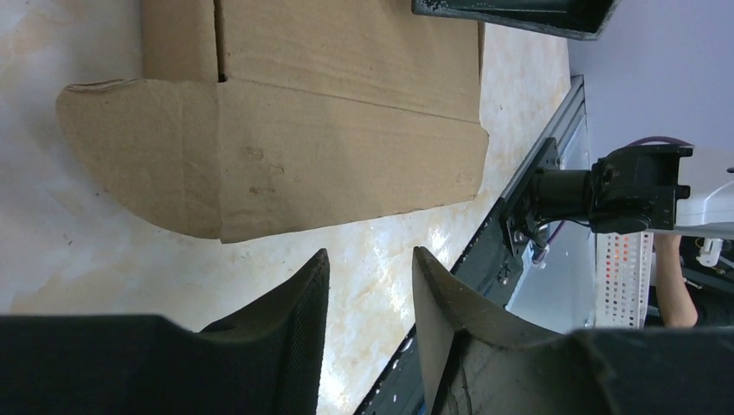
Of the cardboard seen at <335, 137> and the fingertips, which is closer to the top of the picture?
the cardboard seen at <335, 137>

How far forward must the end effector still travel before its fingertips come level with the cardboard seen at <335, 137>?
approximately 0.033 m

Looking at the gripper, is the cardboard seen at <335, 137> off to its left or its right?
left

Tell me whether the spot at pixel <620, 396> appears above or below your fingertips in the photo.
below

